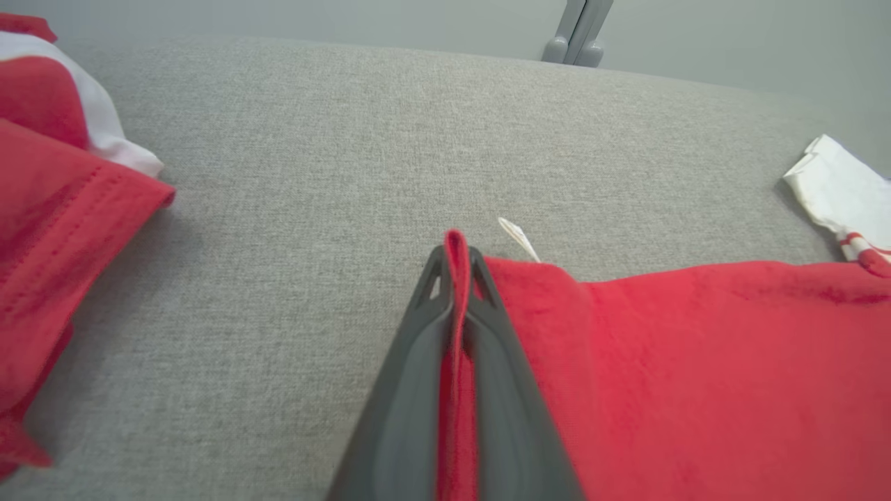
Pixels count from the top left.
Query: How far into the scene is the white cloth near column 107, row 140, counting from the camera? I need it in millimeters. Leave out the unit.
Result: 120
